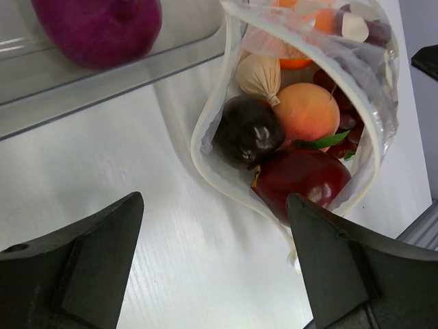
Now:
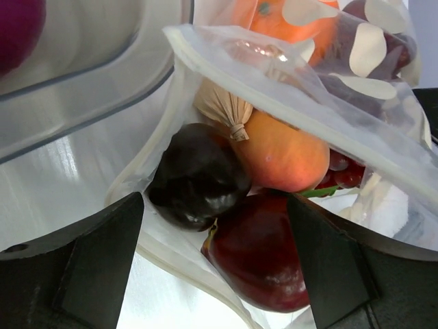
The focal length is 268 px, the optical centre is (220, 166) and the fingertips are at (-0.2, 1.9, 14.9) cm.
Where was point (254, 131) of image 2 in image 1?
[283, 97]
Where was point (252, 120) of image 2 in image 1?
[280, 91]
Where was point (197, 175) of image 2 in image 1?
[249, 125]
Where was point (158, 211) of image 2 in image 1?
[220, 152]
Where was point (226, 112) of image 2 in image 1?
[262, 84]
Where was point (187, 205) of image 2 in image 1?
[242, 146]
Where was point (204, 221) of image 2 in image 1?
[255, 157]
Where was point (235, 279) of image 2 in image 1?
[276, 202]
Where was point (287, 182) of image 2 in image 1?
[308, 131]
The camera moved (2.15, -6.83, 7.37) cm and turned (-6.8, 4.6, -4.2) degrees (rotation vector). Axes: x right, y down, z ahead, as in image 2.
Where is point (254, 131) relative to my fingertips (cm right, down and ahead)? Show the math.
Match in image 1: (283, 97)
Lens distortion: small
Corrected for the turn = (283, 97) rotated by (6.8, -4.6, 4.2) degrees = (269, 68)
Shift in y = 68 - 131 = -63 px
Pixels from centre = 68 - 166 = -98 px
Depth = (focal length × move down - pixels from centre × move ahead) / shift = (268 × (-6.83) - (-98) × 7.37) / (-63) = (-1830.44 - (-722.26)) / (-63) = -1108.18 / (-63) = 17.6 cm
Right of the camera = (x - centre x) × depth / focal length = (254 - 220) × 17.6 / 268 = 2.2 cm
Down from the camera = (y - centre y) × depth / focal length = (131 - 166) × 17.6 / 268 = -2.3 cm
From the fingertips = (right, down, depth) - fingertips = (2.2, -2.3, 17.6) - (-0.2, 1.9, 14.9) = (2.4, -4.2, 2.7) cm
Is that point where the fingertips would close? no
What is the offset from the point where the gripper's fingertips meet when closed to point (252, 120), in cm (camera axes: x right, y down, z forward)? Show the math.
Match in image 1: (280, 91)
Lens distortion: small
Corrected for the turn = (280, 91) rotated by (6.8, -4.6, 4.2) degrees = (266, 61)
Shift in y = 61 - 120 = -59 px
Pixels from centre = 61 - 166 = -105 px
Depth = (focal length × move down - pixels from centre × move ahead) / shift = (268 × (-6.83) - (-105) × 7.37) / (-59) = (-1830.44 - (-773.85)) / (-59) = -1056.59 / (-59) = 17.9 cm
Right of the camera = (x - centre x) × depth / focal length = (252 - 220) × 17.9 / 268 = 2.1 cm
Down from the camera = (y - centre y) × depth / focal length = (120 - 166) × 17.9 / 268 = -3.1 cm
From the fingertips = (right, down, depth) - fingertips = (2.1, -3.1, 17.9) - (-0.2, 1.9, 14.9) = (2.3, -5.0, 3.0) cm
Is that point where the fingertips would close? no
